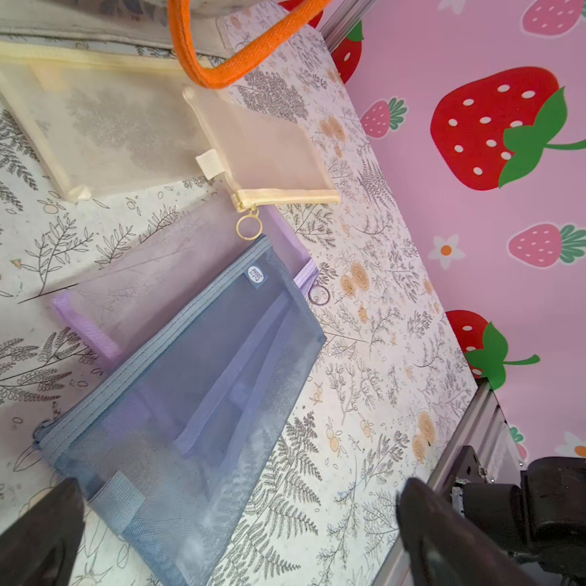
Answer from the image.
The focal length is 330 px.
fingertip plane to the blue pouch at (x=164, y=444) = 87mm
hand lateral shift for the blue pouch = 52mm to the left
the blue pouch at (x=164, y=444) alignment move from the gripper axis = 52mm to the left, 82mm down
